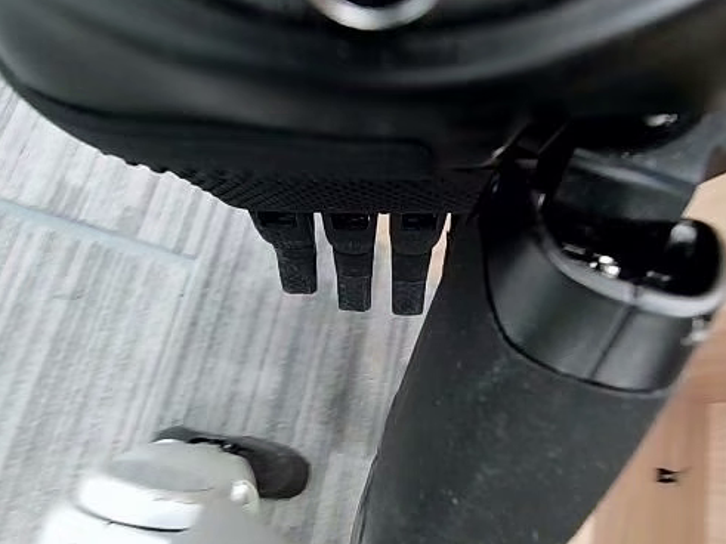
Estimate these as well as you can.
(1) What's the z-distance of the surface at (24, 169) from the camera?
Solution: Around 58.0 cm.
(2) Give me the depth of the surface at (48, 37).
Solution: Its depth is about 4.9 cm.
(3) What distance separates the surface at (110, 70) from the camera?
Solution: The surface at (110, 70) sits about 5.0 cm away.
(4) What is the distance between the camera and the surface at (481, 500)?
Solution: It's about 6.0 cm away.
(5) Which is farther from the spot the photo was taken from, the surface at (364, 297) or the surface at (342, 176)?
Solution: My answer is the surface at (364, 297).
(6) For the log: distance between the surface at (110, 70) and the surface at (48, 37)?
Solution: My estimate is 0.6 cm.
